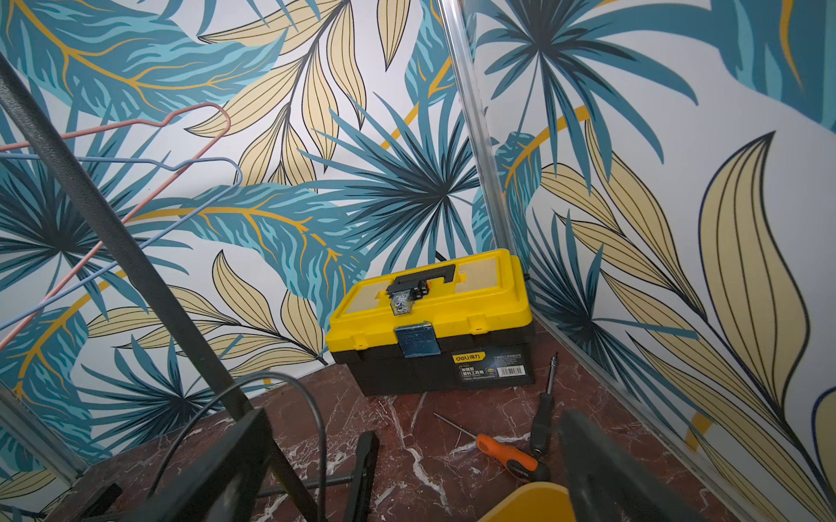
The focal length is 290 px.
Query: my fingertips and the toolbox at (429, 325), less than 900 millimeters apart?
(a) Yes
(b) No
Result: a
